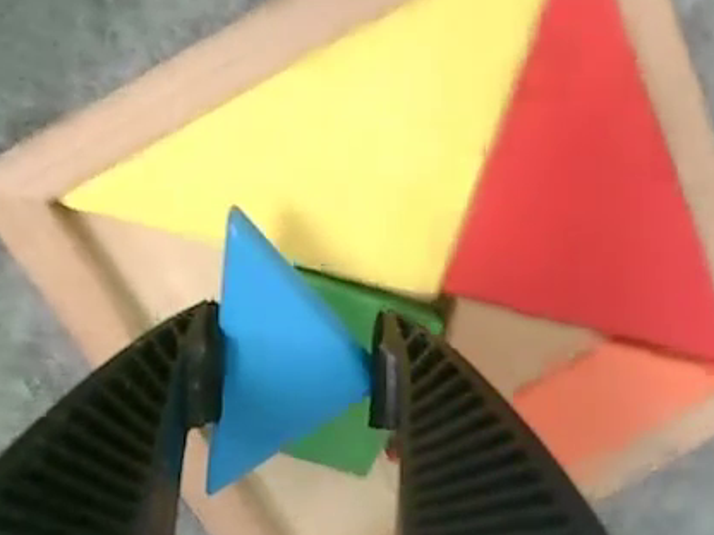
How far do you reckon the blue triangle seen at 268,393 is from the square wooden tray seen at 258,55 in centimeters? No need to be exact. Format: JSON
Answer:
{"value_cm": 6}
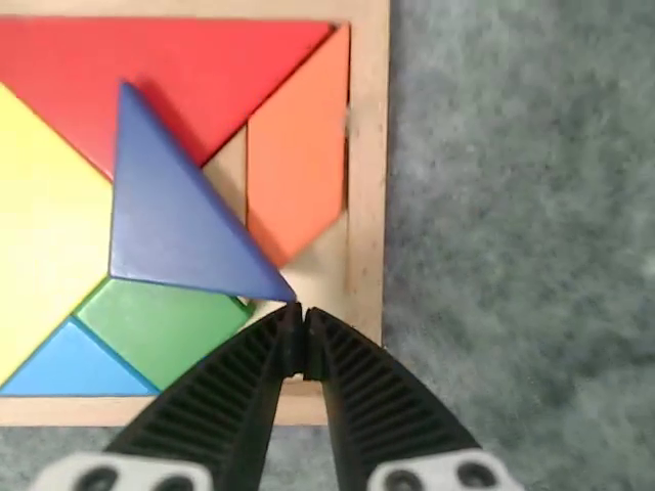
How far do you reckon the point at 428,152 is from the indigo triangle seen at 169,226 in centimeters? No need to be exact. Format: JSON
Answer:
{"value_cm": 7}
